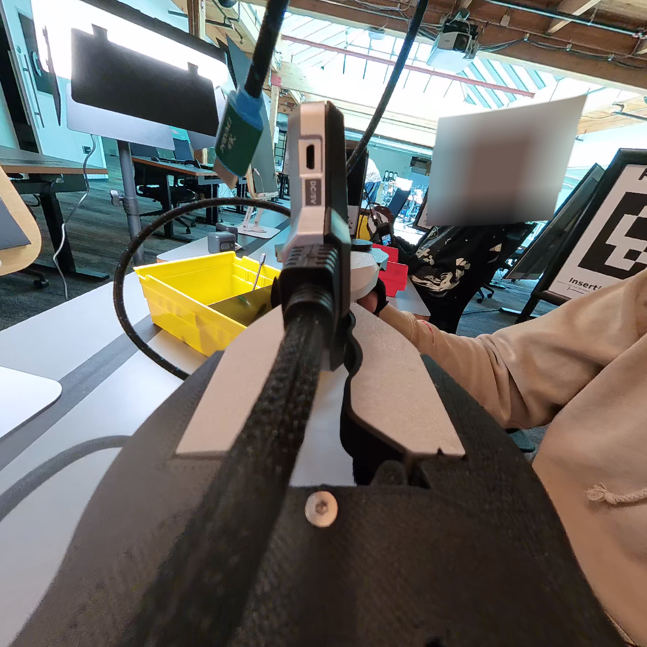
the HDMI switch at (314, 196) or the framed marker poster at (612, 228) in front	the HDMI switch
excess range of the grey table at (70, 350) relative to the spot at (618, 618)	16.9 centimeters
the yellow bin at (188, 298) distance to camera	39.0 centimeters
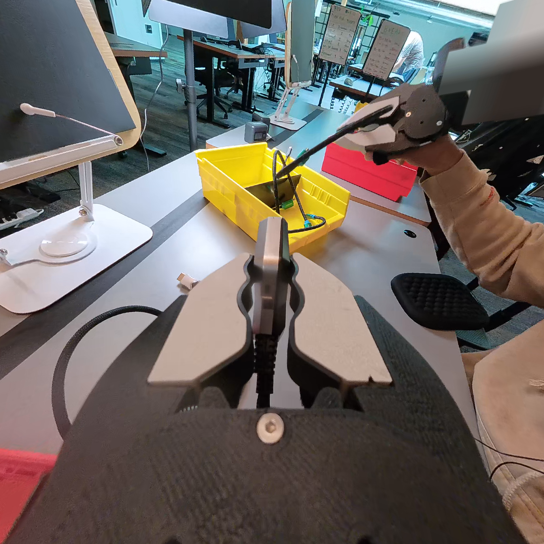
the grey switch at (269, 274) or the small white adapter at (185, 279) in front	the grey switch
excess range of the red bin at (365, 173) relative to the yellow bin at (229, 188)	27.4 centimeters
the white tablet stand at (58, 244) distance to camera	37.0 centimeters
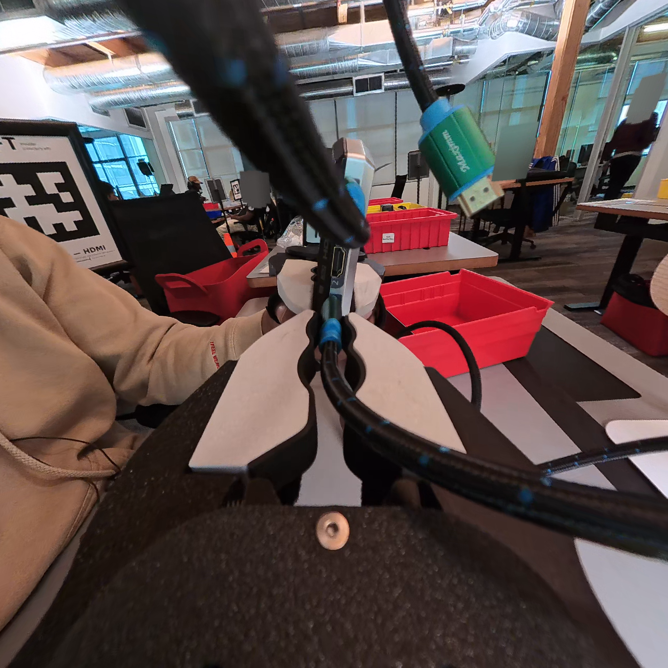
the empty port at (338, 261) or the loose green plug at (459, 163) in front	the loose green plug
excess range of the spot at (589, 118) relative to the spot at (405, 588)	448.7 centimeters
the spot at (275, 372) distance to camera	9.0 centimeters
